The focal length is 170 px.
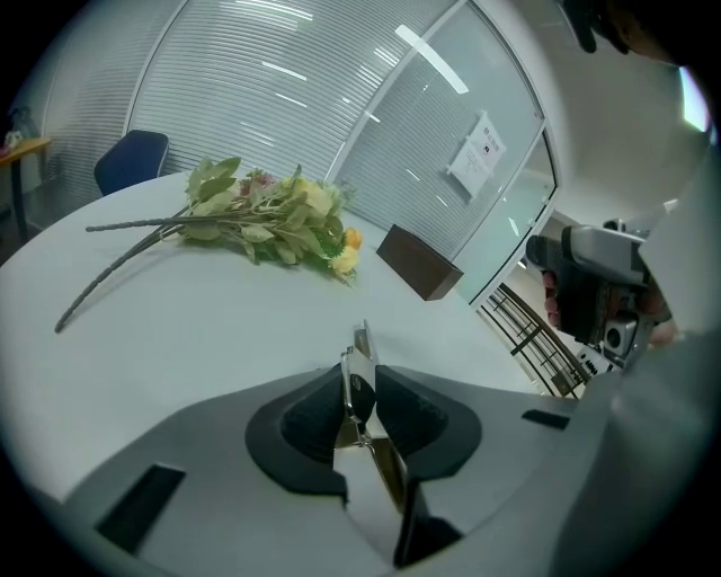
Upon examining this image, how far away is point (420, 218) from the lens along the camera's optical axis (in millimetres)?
963

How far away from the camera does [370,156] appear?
682mm

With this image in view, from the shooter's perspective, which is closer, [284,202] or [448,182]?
[284,202]

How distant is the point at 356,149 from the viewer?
649mm

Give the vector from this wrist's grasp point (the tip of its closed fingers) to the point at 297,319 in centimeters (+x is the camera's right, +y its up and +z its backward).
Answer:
(-6.6, 2.2, -4.6)

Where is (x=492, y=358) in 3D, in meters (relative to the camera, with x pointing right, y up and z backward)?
(0.311, -0.169, -0.317)

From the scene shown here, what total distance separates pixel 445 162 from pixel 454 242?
585 millimetres

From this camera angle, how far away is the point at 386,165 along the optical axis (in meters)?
0.725

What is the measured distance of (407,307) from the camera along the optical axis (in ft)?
0.982

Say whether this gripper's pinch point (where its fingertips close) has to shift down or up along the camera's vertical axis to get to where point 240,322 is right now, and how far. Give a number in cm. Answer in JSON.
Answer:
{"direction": "up", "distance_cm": 2.4}

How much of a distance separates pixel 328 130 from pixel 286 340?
825 mm

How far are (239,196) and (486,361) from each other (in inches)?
20.19

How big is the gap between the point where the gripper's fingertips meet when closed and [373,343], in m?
0.069

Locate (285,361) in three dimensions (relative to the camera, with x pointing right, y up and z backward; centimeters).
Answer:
(-5.5, -5.7, -11.7)

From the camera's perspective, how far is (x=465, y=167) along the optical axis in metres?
0.794

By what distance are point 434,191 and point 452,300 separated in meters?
0.708

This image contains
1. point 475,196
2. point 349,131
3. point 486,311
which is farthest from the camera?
point 486,311

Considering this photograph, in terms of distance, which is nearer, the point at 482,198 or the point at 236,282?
the point at 236,282

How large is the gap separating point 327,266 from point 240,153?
0.724 m

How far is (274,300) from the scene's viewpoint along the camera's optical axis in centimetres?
15.8

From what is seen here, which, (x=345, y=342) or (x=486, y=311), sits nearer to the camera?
(x=345, y=342)

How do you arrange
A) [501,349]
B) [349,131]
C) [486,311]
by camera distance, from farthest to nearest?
[486,311]
[349,131]
[501,349]

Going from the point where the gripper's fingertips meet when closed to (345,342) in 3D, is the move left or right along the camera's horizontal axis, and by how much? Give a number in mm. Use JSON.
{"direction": "left", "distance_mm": 21}

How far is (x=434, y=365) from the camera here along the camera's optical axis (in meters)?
0.200

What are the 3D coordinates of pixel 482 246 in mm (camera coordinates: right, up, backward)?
(1139, 368, -1344)

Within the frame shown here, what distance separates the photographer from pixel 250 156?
53.4 cm

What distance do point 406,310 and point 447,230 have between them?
104.7 centimetres
